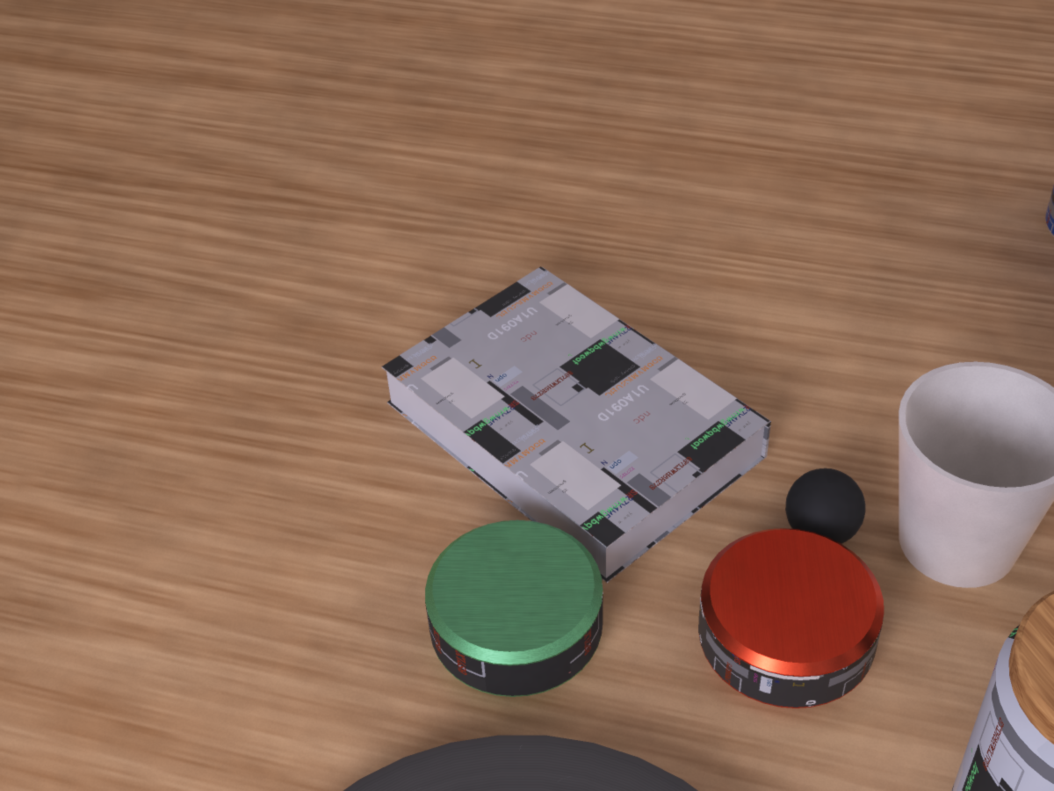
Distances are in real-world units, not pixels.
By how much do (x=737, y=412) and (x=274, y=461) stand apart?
25.5 centimetres

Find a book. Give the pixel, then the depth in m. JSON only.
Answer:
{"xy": [577, 417], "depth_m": 0.754}

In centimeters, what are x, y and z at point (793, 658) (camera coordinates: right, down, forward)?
(12.0, 11.8, 63.6)

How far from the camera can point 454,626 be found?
65.5 centimetres

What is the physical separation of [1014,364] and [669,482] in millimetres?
234

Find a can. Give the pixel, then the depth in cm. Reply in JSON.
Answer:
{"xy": [790, 618], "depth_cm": 65.1}

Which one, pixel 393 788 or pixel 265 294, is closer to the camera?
pixel 393 788

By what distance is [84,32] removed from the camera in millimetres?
1107

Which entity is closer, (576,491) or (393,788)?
(393,788)

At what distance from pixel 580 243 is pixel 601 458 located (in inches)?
8.41

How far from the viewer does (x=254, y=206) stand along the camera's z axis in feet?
3.091

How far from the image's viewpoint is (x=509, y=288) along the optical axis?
0.829 m

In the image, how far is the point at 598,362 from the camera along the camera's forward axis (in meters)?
0.783

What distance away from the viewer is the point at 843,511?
0.697 metres

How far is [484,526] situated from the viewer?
27.42 inches

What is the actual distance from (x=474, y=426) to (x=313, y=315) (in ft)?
0.543

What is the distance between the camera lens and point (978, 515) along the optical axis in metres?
0.649

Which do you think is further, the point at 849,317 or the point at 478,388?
the point at 849,317

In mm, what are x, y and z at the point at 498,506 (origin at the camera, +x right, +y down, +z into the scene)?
(-15, 59, 751)
